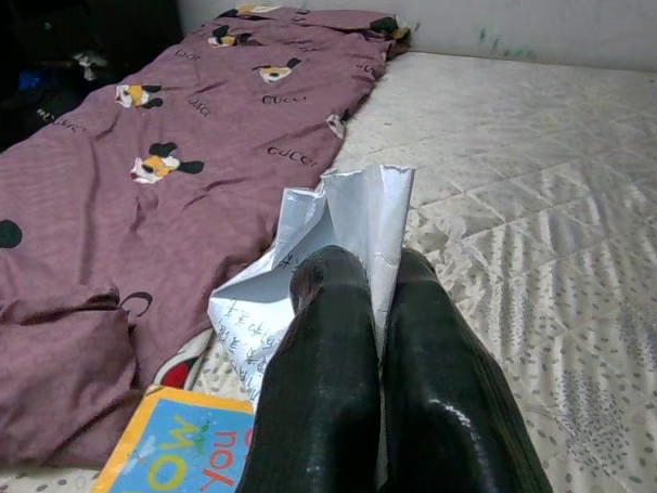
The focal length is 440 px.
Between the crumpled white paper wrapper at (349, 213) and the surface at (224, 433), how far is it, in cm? 36.7 cm.
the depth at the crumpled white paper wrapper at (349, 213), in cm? 10.5 cm.
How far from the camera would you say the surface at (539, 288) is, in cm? 54.6 cm.
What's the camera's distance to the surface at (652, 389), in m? 0.436 m.
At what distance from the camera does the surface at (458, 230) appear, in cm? 63.9 cm.
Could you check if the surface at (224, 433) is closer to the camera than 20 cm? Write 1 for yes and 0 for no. 0
